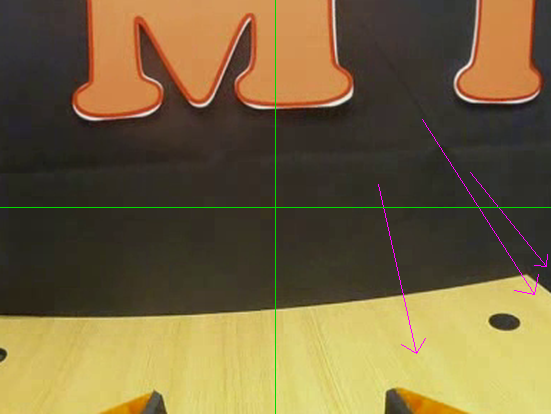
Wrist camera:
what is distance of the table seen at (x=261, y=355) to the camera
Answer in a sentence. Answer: The table seen at (x=261, y=355) is at a depth of 0.673 metres.
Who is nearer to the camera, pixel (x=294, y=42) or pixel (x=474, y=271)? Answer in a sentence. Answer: Checking pixel (x=294, y=42) against pixel (x=474, y=271), the one with less depth is pixel (x=294, y=42).
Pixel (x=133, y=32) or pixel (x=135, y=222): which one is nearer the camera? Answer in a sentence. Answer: When pixel (x=133, y=32) and pixel (x=135, y=222) are compared by distance to the camera, the closer is pixel (x=133, y=32).
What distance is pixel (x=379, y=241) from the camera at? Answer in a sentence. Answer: Pixel (x=379, y=241) is at a depth of 0.741 metres.
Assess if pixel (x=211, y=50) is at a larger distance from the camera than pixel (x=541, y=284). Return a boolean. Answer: False
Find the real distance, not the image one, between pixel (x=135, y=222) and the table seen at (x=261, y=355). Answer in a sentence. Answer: distance from pixel (x=135, y=222) to the table seen at (x=261, y=355) is roughly 0.299 metres
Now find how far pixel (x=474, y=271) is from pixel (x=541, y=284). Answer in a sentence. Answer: The vector from pixel (x=541, y=284) to pixel (x=474, y=271) has a length of 0.202 metres.
